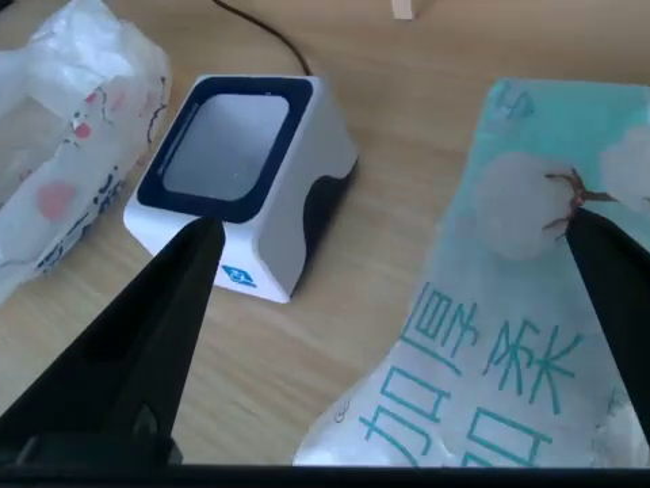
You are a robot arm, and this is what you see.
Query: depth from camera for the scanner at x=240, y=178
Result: 9.2 inches
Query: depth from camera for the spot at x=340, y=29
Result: 15.3 inches
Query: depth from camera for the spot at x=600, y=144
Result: 6.2 inches
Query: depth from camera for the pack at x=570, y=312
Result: 5.0 inches
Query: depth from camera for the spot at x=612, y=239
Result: 3.9 inches
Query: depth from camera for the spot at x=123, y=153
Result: 13.8 inches
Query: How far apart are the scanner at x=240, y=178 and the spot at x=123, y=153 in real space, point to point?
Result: 6.4 inches
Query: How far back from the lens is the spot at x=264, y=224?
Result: 8.4 inches
